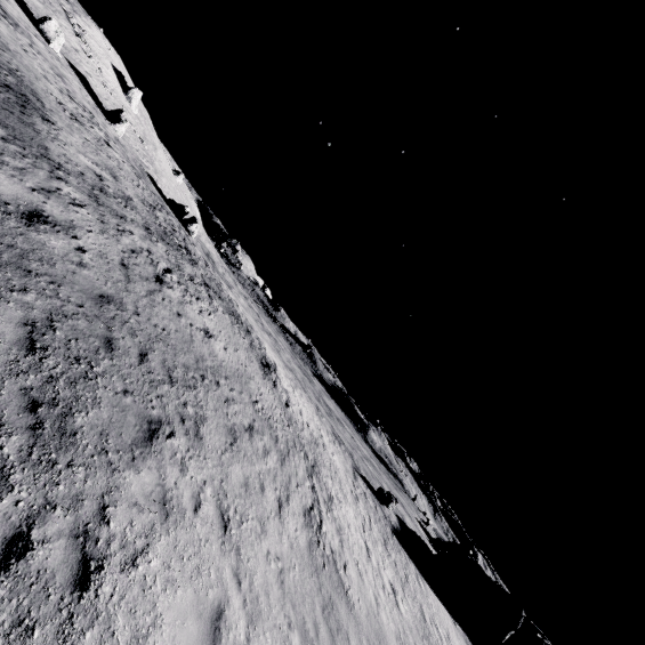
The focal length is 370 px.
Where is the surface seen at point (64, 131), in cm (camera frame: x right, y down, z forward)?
(-1141, -836, 1609)

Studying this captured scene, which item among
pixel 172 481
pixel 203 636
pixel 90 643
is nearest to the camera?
pixel 90 643

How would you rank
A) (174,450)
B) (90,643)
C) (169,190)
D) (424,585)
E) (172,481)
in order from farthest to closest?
(169,190) → (424,585) → (174,450) → (172,481) → (90,643)

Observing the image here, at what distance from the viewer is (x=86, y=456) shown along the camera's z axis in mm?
6298

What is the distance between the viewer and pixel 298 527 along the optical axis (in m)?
13.1

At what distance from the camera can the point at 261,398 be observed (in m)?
17.8

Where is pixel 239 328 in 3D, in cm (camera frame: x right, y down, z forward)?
(-555, 42, 2386)

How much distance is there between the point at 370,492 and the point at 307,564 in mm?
23053

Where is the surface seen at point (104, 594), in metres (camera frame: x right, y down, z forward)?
(-3.21, 3.99, 5.16)

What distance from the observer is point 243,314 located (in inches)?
1309

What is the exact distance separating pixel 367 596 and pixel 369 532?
7.68 metres

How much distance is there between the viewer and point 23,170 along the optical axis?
34.1 feet

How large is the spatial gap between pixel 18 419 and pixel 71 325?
3014 mm

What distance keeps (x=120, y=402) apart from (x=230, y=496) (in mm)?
4012

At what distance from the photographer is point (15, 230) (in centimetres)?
857

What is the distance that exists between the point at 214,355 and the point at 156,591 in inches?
392

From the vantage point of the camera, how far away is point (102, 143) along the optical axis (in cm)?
2329

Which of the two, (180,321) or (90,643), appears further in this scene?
(180,321)

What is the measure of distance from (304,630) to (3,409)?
30.7 ft

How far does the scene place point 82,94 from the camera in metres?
36.0

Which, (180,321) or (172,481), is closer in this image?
(172,481)

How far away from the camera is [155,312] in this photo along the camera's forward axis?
12.5 metres

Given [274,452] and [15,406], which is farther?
[274,452]
